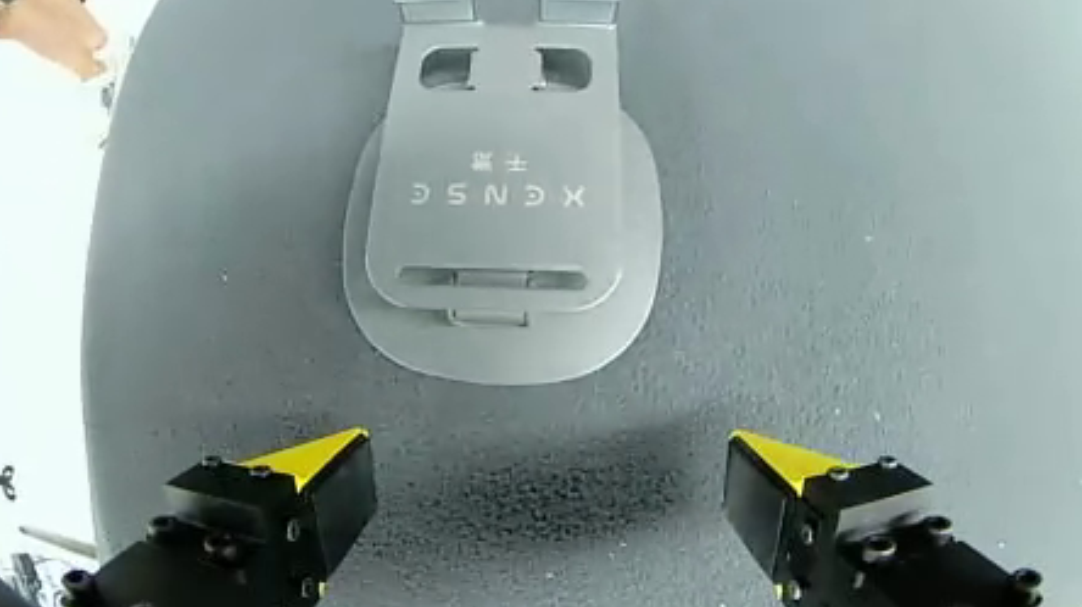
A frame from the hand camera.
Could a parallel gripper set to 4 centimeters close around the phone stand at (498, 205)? No.
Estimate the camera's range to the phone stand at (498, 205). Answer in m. 0.116 meters.
